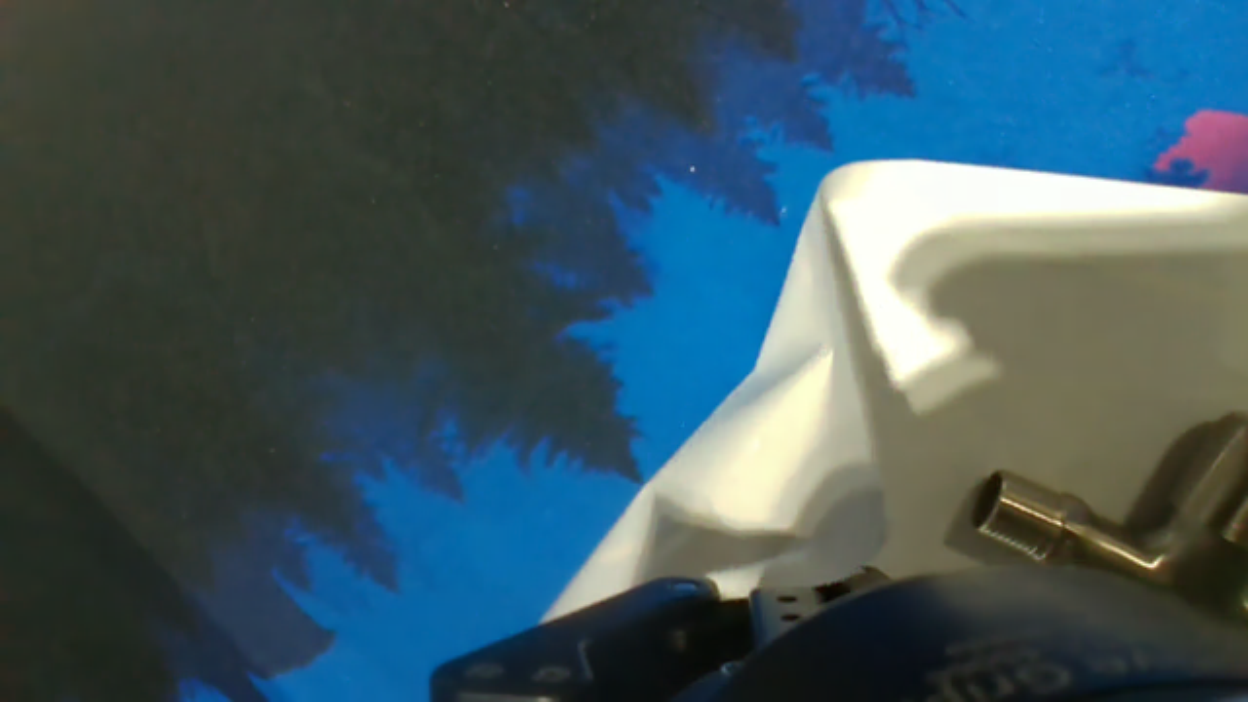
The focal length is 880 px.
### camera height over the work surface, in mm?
It's 257mm up.

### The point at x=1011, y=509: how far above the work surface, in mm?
It's 15mm up.

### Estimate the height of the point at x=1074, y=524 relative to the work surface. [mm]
It's 17mm up.

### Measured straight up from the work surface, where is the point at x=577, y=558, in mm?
It's 0mm up.

